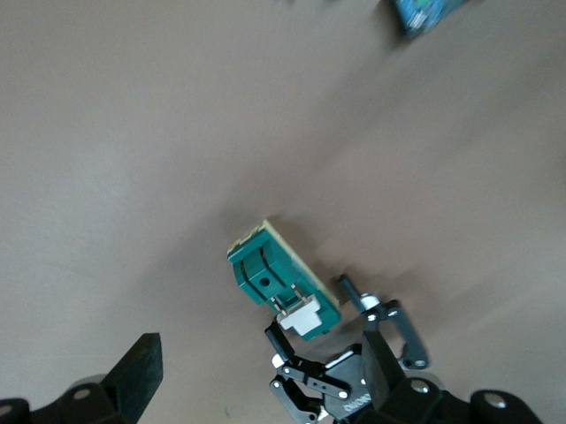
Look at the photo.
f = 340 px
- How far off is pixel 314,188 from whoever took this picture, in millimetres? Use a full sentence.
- Looking through the camera, pixel 314,188 is about 301 millimetres away.
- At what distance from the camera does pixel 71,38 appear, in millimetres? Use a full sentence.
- Pixel 71,38 sits 254 millimetres from the camera.
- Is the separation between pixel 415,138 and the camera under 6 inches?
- Nope
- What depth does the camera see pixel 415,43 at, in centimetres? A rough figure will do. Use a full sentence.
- The camera sees pixel 415,43 at a depth of 26 centimetres.
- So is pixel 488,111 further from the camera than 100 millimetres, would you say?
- Yep
